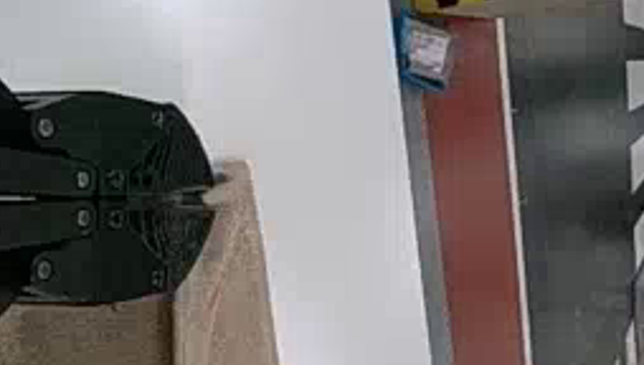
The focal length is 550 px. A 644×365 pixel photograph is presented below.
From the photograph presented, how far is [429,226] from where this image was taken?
2.277 m

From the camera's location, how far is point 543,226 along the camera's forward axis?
3.397 m

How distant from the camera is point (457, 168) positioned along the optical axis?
2.470m

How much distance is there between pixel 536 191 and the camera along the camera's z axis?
3289mm

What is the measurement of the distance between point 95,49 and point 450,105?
224.4 cm

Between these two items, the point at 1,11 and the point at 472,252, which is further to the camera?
the point at 472,252

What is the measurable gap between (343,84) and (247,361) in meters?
0.215

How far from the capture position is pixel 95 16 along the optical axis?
28.8 cm

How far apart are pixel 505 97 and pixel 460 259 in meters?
0.982

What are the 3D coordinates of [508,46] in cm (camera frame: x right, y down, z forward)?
(103.9, -75.5, 296.2)

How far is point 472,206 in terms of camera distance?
8.515ft

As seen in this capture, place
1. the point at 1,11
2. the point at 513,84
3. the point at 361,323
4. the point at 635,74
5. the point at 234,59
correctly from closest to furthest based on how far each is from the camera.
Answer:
the point at 1,11, the point at 234,59, the point at 361,323, the point at 513,84, the point at 635,74

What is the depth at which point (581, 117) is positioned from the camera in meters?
4.153

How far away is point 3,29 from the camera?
259 mm

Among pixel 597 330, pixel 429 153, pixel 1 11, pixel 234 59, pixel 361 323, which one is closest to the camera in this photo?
pixel 1 11

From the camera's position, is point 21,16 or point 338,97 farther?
point 338,97

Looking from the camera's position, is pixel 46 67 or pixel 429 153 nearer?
pixel 46 67

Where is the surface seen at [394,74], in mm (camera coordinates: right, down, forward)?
(64, -93, 475)

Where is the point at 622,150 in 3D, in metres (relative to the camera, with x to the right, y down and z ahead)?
(3.131, -0.335, 5.363)

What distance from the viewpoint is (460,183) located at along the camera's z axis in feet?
8.205

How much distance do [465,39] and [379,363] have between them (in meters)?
2.314

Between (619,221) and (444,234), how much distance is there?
378.6cm

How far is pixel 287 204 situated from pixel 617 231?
5.569 meters
